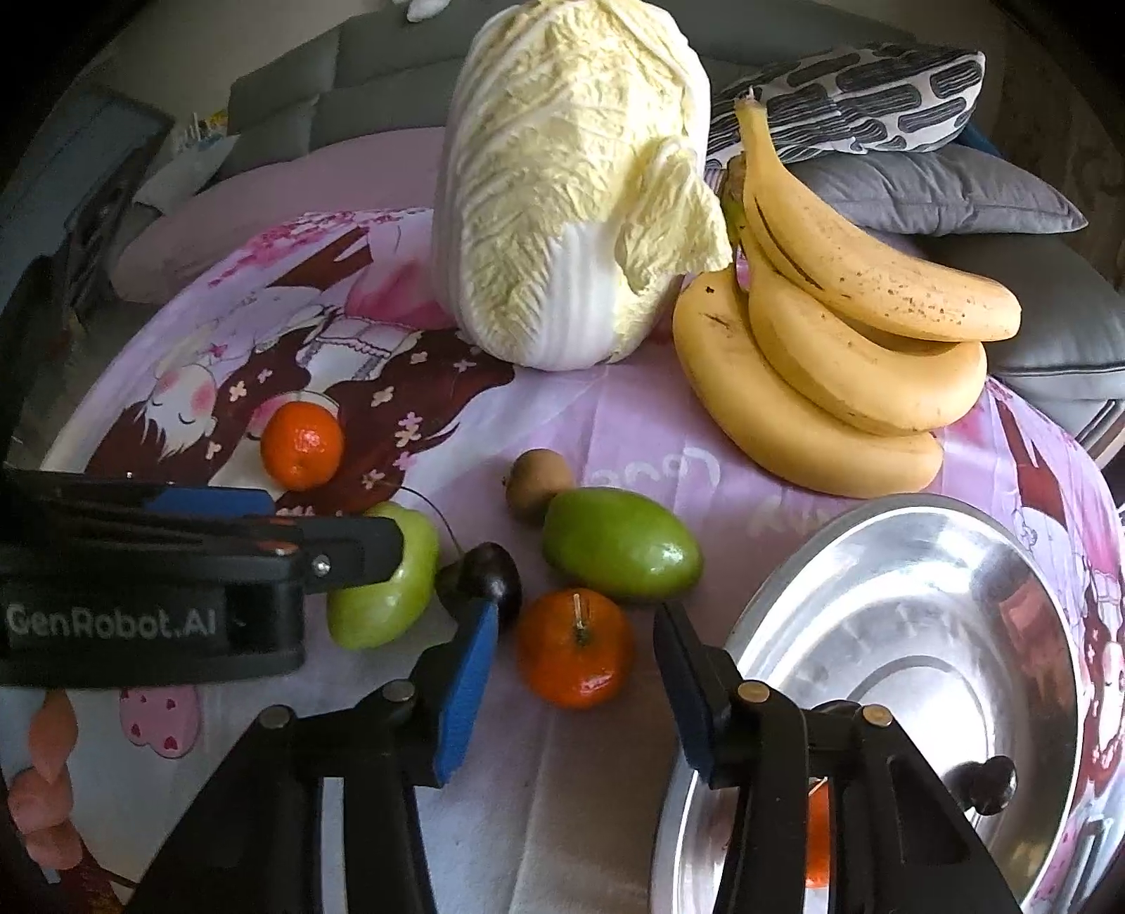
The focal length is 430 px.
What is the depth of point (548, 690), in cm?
11.6
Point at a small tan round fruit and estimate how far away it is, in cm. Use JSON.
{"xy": [541, 474], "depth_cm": 15.6}
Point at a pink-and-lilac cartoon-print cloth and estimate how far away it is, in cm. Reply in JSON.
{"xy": [325, 312], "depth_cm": 23.7}
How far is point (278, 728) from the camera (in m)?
0.059
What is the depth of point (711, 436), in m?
0.185
